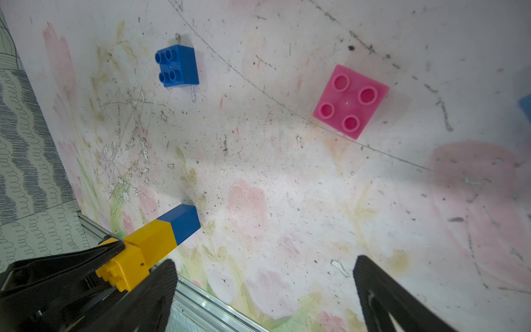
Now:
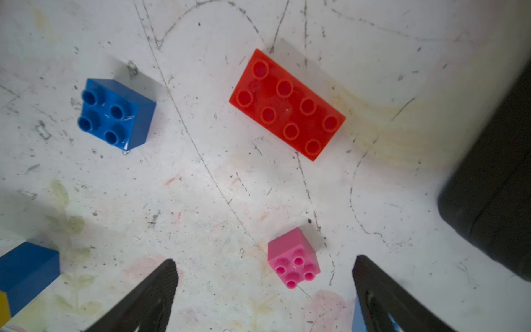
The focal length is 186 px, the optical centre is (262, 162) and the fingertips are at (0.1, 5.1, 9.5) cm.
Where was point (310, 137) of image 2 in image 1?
out of view
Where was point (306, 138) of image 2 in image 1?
out of view
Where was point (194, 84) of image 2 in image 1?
[204, 11]
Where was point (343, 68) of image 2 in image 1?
out of view
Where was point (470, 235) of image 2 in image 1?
out of view
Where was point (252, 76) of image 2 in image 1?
out of view
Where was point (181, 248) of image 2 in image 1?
[251, 164]
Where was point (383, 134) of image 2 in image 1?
out of view
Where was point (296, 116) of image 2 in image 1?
out of view
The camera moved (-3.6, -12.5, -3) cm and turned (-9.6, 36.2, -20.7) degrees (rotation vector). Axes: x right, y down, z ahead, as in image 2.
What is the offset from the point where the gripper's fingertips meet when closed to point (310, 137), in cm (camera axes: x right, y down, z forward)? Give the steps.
Match in image 1: out of view, so can't triangulate
Depth by eye ≈ 11.7 cm
Right of the camera ≈ 3.0 cm
Down from the camera ≈ -1.4 cm
From the fingertips = (right, down, depth) - fingertips = (3.0, -1.4, 11.7) - (0.1, 5.1, 9.5) = (2.9, -6.5, 2.2) cm
Between the fingers? no
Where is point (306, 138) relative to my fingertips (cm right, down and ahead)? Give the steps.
Match in image 1: out of view, so can't triangulate
Depth by eye ≈ 11.8 cm
Right of the camera ≈ 2.7 cm
Down from the camera ≈ -1.4 cm
From the fingertips = (right, down, depth) - fingertips = (2.7, -1.4, 11.8) - (0.1, 5.1, 9.5) = (2.6, -6.5, 2.3) cm
Between the fingers? no
